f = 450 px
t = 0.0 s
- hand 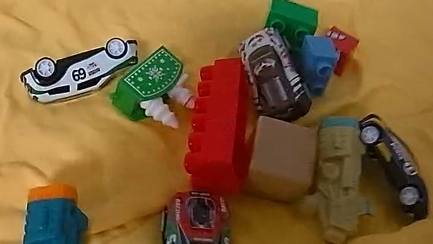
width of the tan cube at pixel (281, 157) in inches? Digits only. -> 1.2
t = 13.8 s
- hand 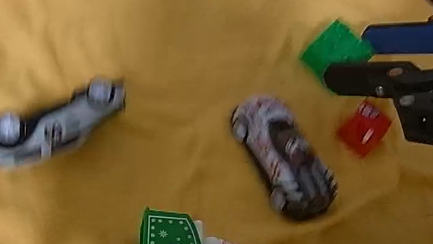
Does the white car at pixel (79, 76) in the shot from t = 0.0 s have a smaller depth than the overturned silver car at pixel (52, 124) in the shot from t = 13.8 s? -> No.
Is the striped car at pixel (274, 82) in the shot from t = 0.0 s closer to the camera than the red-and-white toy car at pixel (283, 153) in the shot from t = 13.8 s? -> No.
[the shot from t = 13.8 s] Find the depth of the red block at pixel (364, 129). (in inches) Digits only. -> 8.9
